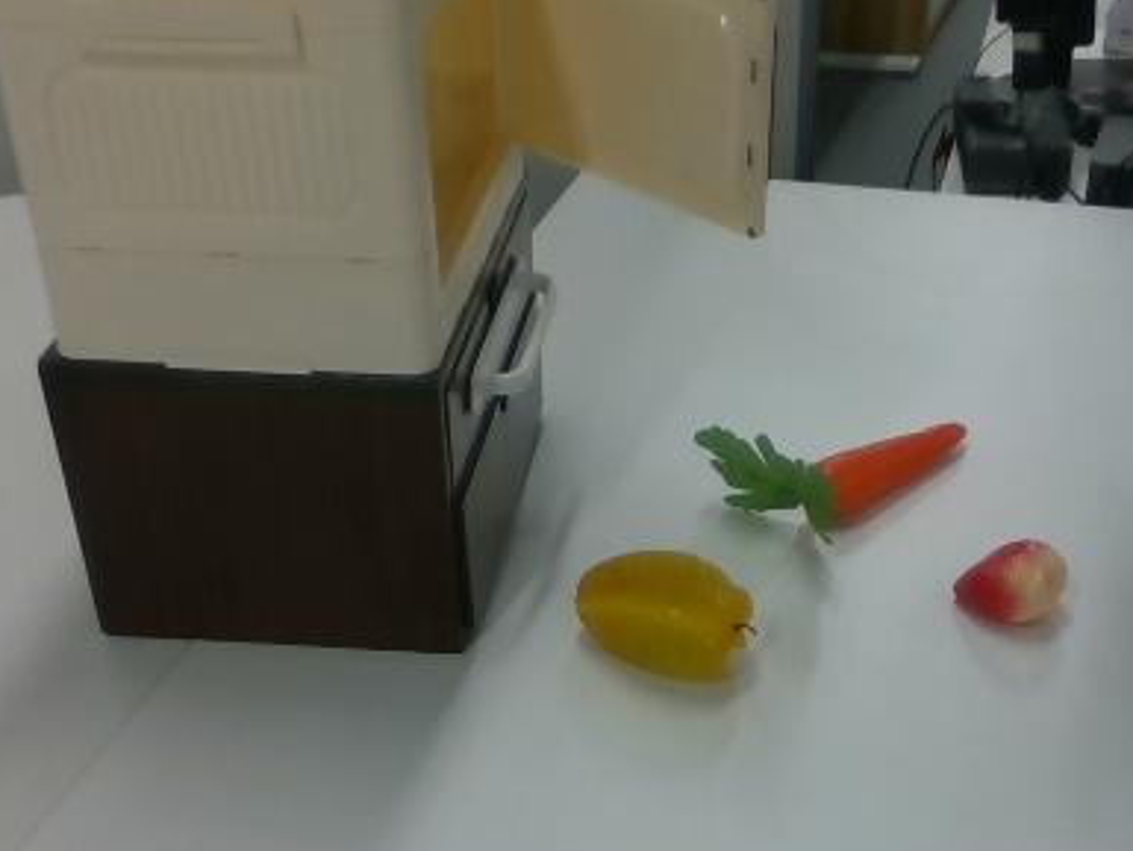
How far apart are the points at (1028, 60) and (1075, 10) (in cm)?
10.0
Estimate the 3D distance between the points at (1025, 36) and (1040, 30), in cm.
1.0
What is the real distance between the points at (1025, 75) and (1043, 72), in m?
0.011
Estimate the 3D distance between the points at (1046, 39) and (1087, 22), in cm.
9.4
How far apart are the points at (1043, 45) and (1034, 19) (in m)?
0.034
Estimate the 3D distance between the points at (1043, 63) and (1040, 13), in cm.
4.1
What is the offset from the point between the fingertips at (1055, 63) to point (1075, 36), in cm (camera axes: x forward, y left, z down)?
2.8, -2.1, -2.6
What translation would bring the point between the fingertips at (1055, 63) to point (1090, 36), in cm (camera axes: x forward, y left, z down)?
2.3, -2.9, -2.5
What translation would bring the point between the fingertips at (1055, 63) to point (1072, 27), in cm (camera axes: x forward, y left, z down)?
2.6, -1.8, -3.1
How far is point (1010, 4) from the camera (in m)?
1.075
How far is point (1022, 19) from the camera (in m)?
1.055
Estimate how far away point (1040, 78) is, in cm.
109.3
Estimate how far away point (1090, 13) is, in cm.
114.9
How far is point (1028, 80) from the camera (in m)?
1.092
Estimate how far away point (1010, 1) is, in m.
1.076
